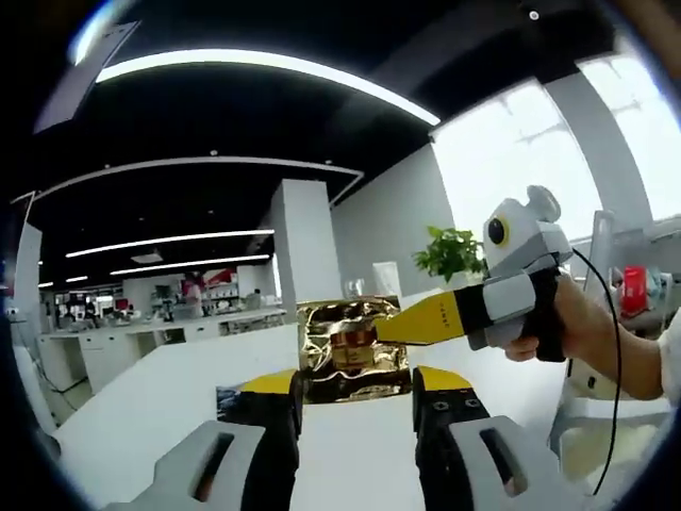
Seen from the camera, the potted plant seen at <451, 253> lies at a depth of 95 cm.
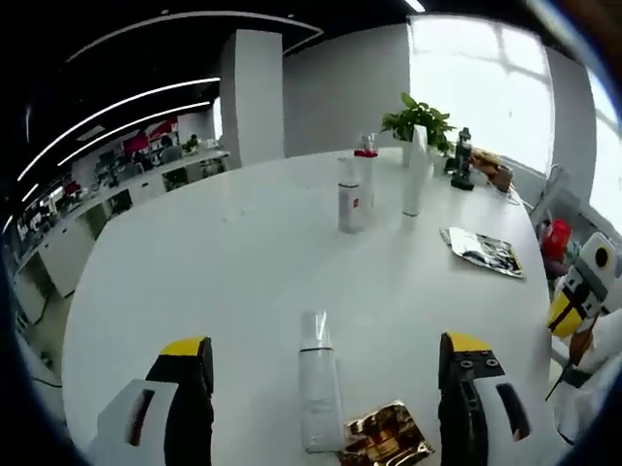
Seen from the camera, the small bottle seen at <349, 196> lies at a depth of 32 cm.
